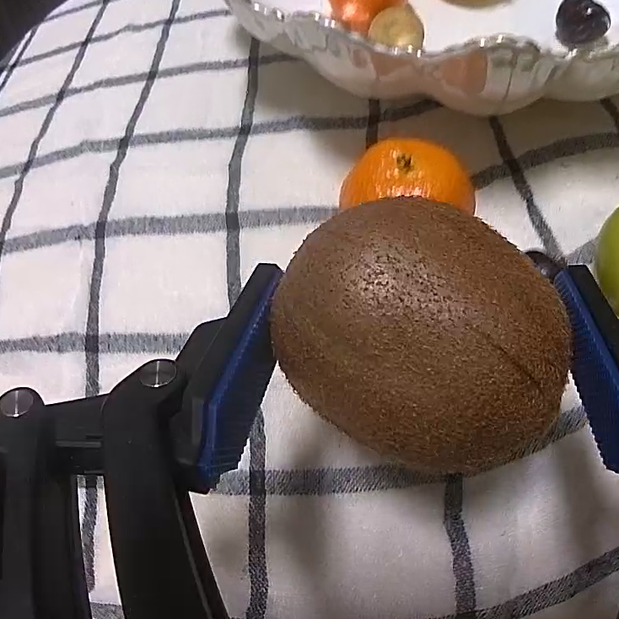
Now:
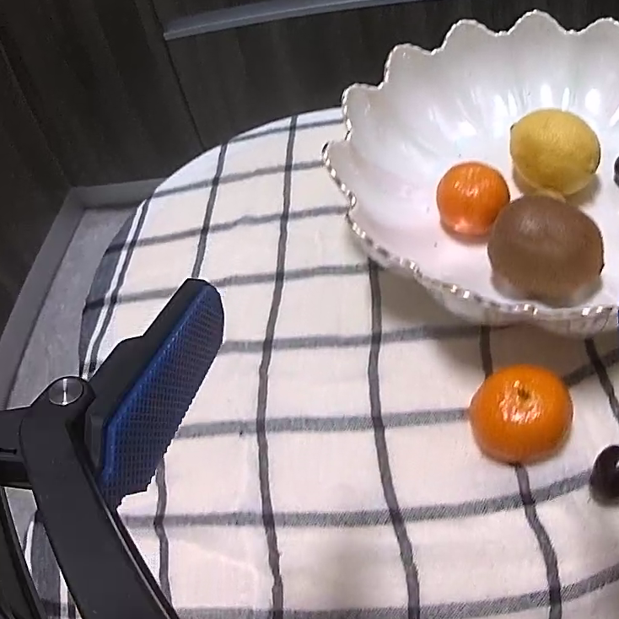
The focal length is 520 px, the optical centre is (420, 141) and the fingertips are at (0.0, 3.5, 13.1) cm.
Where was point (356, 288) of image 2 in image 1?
[232, 81]
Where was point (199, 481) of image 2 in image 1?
[24, 299]
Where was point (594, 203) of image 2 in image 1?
[512, 4]
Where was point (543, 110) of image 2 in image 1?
out of view
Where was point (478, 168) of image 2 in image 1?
out of view
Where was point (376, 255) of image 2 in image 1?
[252, 23]
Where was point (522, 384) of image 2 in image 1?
[403, 153]
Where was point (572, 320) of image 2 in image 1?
[467, 59]
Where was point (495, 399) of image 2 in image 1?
[369, 170]
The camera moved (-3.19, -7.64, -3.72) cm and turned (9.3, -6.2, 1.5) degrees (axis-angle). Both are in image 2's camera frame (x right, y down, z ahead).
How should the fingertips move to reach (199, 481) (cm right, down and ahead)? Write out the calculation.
In image 1: (24, 299)
Lens distortion: too large to triangulate
Depth ≈ 20.5 cm
Right of the camera ≈ -11.3 cm
Down from the camera ≈ 17.3 cm
From the fingertips = (right, down, depth) − fingertips = (-11.3, 17.3, 20.5) − (0.0, 3.5, 13.1) = (-11.3, 13.8, 7.4) cm
Is that point where the fingertips would close? no
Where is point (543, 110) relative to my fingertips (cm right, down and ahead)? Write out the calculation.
In image 1: out of view, so can't triangulate
Depth ≈ 33.2 cm
Right of the camera = (x − centre x) × depth ÷ focal length = (543 − 420) × 33.2 ÷ 520 = 7.9 cm
Down from the camera = (y − centre y) × depth ÷ focal length = (110 − 141) × 33.2 ÷ 520 = -2.0 cm
From the fingertips = (right, down, depth) − fingertips = (7.9, -2.0, 33.2) − (0.0, 3.5, 13.1) = (7.9, -5.5, 20.1) cm
Is that point where the fingertips would close? no
